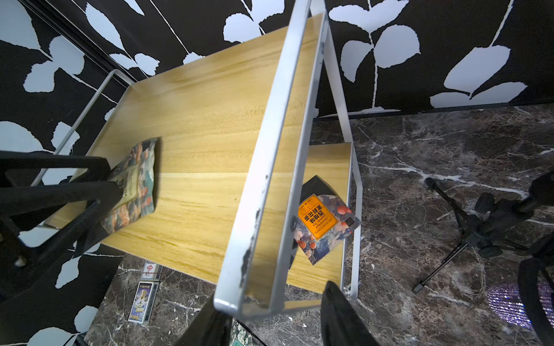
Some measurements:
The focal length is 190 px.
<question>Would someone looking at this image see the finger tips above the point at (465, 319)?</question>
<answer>Yes.</answer>
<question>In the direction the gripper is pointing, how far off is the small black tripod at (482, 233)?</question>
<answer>Approx. 13.5 cm.</answer>
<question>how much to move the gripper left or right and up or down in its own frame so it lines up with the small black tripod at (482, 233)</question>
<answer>Move the gripper 26.9 cm right and 8.5 cm down.</answer>
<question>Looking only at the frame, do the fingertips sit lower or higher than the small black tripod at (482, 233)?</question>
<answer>In the frame, the fingertips appear lower than the small black tripod at (482, 233).</answer>
